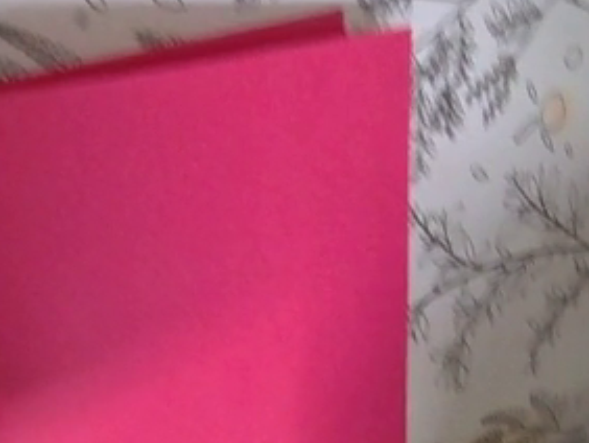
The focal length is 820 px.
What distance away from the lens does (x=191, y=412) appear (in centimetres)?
14.4

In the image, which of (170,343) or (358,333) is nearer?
(170,343)

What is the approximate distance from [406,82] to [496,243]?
0.051m

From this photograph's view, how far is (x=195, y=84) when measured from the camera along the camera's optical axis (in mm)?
135

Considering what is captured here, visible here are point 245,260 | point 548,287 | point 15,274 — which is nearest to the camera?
point 15,274

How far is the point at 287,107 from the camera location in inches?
5.81

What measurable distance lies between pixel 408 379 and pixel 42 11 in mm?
112

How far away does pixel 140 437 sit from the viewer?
13.8 cm

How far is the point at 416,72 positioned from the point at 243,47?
44 millimetres

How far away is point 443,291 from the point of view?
7.45 inches

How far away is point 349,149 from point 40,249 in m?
0.064

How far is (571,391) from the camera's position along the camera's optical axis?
227 mm

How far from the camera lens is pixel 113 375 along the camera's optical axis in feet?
0.435

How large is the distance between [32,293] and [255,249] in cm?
4.3

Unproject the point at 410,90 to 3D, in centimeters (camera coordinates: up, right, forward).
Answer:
(2.5, 2.2, 16.9)

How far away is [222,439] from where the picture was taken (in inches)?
5.87

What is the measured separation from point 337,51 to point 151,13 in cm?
3.6

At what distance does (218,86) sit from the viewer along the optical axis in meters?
0.138

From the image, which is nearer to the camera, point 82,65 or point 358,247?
point 82,65

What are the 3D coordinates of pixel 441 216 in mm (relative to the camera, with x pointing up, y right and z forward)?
(1, 31, 185)

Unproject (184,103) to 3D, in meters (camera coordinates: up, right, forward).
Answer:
(0.019, -0.018, 0.134)

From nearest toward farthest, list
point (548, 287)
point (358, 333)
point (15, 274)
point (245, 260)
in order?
point (15, 274) < point (245, 260) < point (358, 333) < point (548, 287)

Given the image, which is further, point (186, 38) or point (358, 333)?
point (358, 333)
